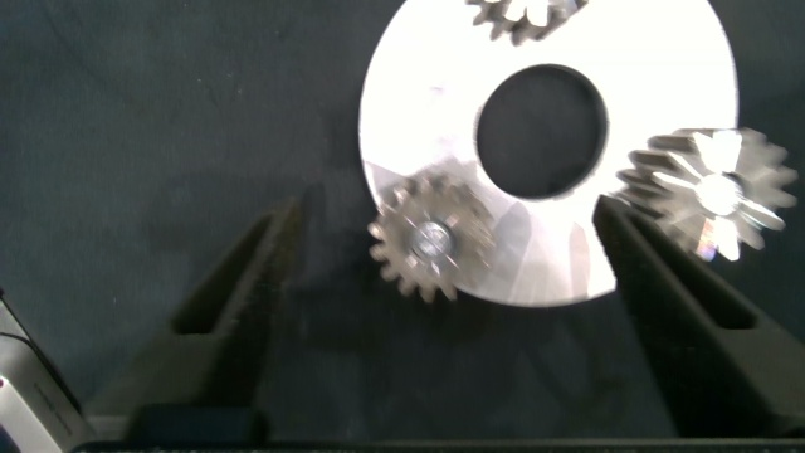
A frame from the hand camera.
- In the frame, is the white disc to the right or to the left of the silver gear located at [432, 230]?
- Right
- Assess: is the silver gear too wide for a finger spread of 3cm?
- Yes
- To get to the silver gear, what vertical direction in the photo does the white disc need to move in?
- Down
